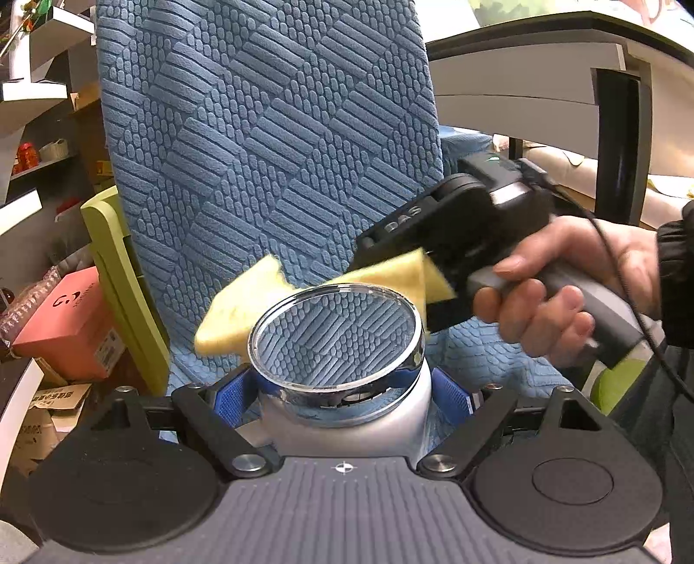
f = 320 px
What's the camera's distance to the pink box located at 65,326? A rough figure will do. Around 48 cm
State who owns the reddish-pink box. I can't tell from the photo who owns that box.
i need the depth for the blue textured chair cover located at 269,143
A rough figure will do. Around 29 cm
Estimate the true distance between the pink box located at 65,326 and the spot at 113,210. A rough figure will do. Around 33 cm
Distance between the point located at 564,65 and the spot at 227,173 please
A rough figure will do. Around 43 cm
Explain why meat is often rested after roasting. Resting lets the juices settle back into the meat, so less runs out when it is sliced.
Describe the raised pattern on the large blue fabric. diagonal ribbed blocks and small honeycomb-like bumps
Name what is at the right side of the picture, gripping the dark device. a person's hand
